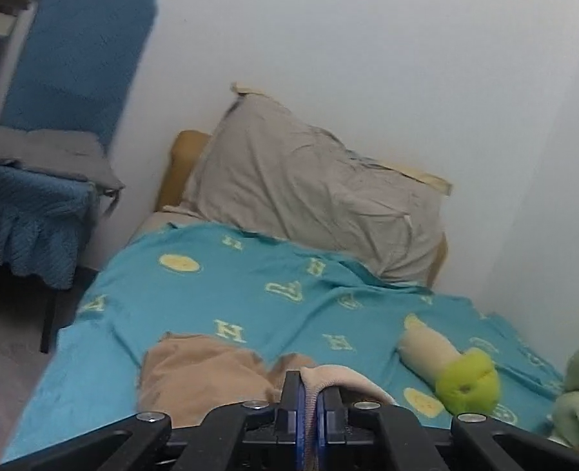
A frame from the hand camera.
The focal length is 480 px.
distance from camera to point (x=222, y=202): 114.8 cm
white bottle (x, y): no white bottle in view
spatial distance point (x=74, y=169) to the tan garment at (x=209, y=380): 82.0 cm
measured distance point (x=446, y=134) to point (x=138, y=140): 92.0 cm
